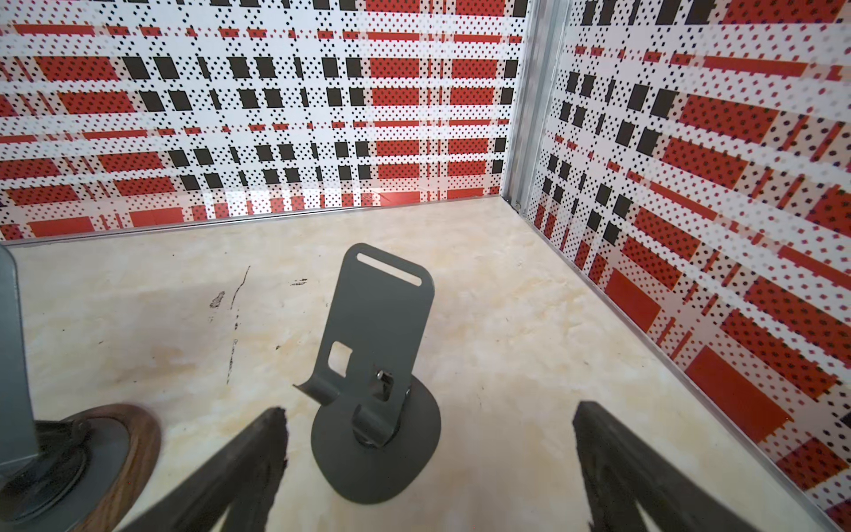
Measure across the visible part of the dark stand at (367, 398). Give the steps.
Physical size ≈ 14.1 cm
Endpoints: (360, 243), (373, 503)
Size in pixels = √((373 - 360)² + (503 - 243)²) = 260 px
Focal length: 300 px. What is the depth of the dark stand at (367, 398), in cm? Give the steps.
Distance from the camera = focal length × physical size / size in pixels = 300 × 14.1 / 260 = 16.3 cm
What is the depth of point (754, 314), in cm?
23.7
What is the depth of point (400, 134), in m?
0.460
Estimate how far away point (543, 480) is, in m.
0.181
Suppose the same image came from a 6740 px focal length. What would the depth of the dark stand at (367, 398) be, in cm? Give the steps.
Distance from the camera = focal length × physical size / size in pixels = 6740 × 14.1 / 260 = 365.5 cm
